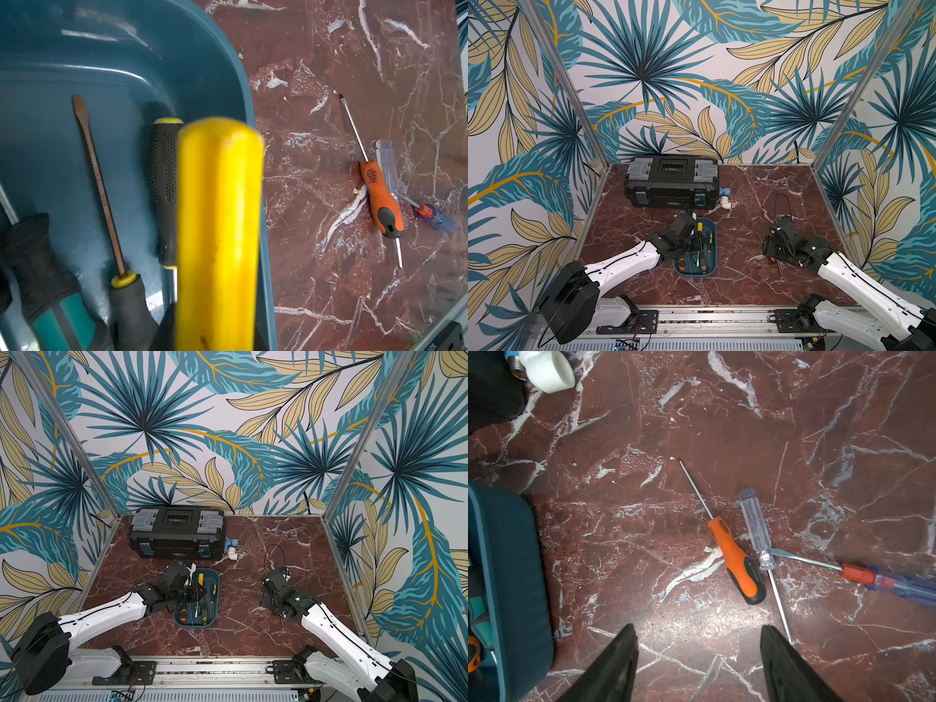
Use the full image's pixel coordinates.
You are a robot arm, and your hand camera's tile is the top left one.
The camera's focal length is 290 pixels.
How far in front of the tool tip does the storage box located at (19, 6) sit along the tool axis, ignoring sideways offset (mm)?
62 millimeters more.
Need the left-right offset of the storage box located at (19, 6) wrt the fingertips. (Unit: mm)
Around 74 millimeters to the left.
